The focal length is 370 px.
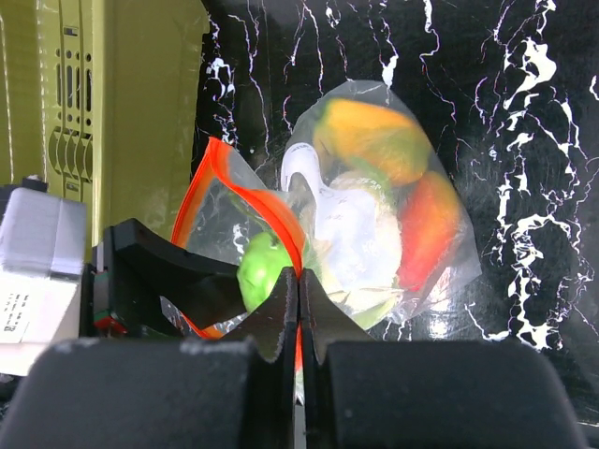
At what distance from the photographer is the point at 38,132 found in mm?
484

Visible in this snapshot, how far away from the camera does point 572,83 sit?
1.006 ft

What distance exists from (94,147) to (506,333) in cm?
41.7

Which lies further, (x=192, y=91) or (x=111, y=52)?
(x=192, y=91)

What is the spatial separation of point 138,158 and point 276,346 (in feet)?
1.00

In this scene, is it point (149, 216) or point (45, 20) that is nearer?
point (149, 216)

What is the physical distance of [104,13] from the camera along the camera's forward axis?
0.834ft

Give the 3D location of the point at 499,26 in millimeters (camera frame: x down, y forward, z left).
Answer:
(-175, 314, -170)

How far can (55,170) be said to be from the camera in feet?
1.64

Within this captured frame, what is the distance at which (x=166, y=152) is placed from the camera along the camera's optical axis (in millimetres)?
369

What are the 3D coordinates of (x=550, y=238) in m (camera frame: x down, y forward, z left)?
(0.010, 0.339, -0.231)

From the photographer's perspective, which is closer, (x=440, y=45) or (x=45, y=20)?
(x=440, y=45)

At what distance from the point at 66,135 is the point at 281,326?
520 millimetres

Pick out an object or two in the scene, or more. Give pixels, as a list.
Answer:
- zip-top bag (374,215)
- red zipper (229,178)

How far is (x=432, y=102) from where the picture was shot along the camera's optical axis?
0.35 meters

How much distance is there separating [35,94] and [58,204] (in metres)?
0.45

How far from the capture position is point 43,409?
1.17 inches

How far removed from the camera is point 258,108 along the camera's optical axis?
15.94 inches
